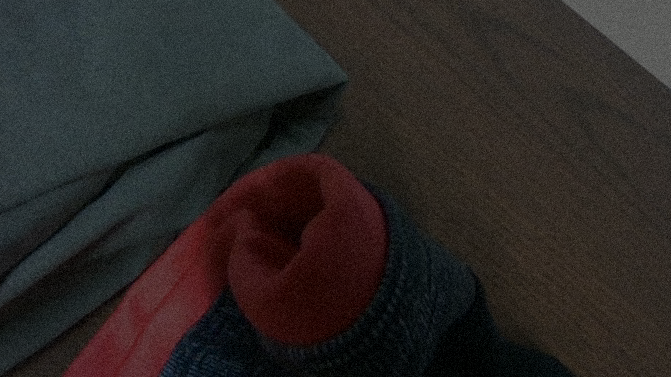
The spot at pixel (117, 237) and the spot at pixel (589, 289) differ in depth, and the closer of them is the spot at pixel (117, 237).
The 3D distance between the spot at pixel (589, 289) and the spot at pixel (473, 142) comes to 3.9 inches.
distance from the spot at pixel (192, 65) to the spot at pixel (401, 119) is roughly 5.3 inches
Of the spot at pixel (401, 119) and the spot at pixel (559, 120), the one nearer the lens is the spot at pixel (401, 119).
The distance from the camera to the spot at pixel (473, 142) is 9.9 inches.
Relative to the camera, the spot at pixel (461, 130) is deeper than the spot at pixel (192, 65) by 4.9 inches.
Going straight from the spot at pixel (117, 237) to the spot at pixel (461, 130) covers 7.4 inches.
